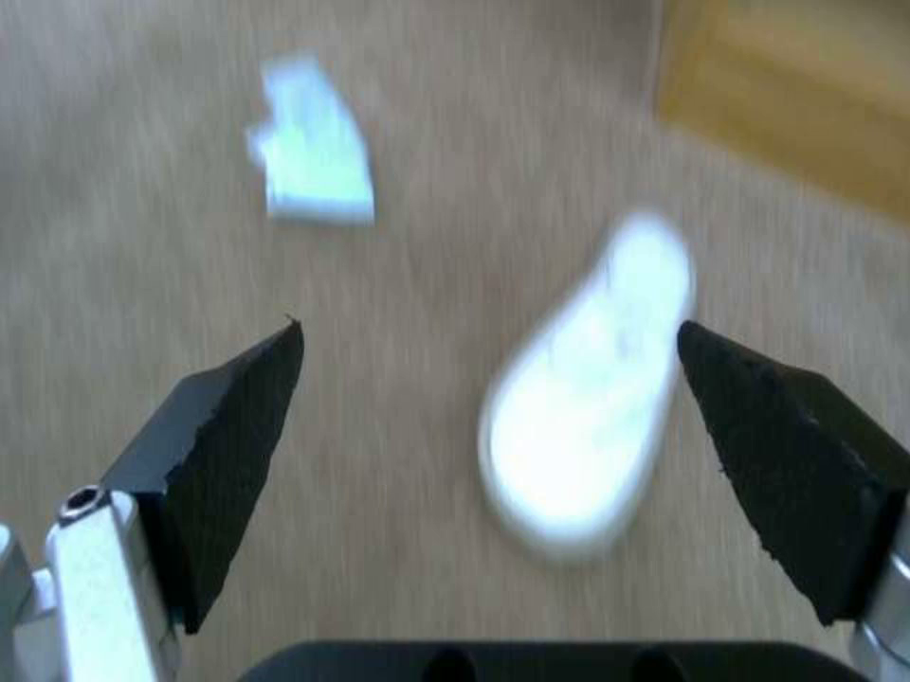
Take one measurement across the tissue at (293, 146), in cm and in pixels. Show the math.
Physical span ≈ 10.6 cm
Endpoints: (250, 153), (362, 136)
Span in the image = √((362 - 250)² + (153 - 136)²) = 113 px
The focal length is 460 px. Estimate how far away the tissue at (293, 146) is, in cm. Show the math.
Depth = focal length × physical span / span in the image = 460 × 10.6 / 113 = 43.2 cm
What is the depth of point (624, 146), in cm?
53.4
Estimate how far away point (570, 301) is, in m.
0.425
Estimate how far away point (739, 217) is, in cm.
51.6
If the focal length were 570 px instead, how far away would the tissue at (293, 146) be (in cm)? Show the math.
Depth = focal length × physical span / span in the image = 570 × 10.6 / 113 = 53.5 cm
